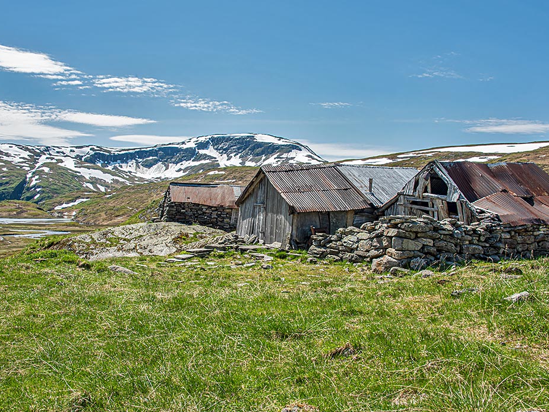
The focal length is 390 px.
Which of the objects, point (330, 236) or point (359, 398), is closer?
point (359, 398)

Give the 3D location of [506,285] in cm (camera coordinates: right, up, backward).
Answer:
(502, -172, -851)

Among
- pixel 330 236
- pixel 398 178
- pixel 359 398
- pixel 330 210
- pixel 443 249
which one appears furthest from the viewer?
pixel 398 178

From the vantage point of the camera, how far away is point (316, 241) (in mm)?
19792

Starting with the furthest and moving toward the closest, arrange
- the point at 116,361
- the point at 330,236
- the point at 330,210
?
the point at 330,210 > the point at 330,236 > the point at 116,361

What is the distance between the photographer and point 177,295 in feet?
33.4

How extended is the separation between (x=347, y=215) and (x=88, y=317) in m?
18.0

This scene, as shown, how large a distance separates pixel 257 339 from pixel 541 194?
17444 mm

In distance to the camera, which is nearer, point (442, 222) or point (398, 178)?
point (442, 222)

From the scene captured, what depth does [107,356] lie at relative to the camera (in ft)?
21.7

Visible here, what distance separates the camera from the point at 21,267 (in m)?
15.7

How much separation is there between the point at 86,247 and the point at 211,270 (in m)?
14.8

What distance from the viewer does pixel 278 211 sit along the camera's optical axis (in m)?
24.1

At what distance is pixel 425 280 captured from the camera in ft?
35.6

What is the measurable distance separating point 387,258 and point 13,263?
1630 cm

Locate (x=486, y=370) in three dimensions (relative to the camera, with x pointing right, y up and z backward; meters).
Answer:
(2.79, -2.15, -5.15)

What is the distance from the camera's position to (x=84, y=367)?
6.26 meters

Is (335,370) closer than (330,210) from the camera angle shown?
Yes

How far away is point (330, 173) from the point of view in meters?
27.5

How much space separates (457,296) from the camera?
331 inches

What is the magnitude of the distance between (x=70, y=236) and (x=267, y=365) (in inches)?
1168

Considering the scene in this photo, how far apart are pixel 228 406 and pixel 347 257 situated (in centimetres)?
1291

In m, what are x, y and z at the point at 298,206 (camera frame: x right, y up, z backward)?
(1.40, -0.01, -22.89)
